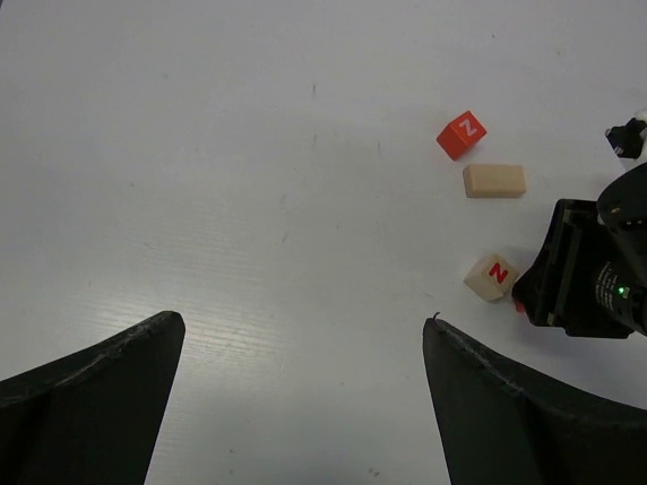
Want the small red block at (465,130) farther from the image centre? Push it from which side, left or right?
left

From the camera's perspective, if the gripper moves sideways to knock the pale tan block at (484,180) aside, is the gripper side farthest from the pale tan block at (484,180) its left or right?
left

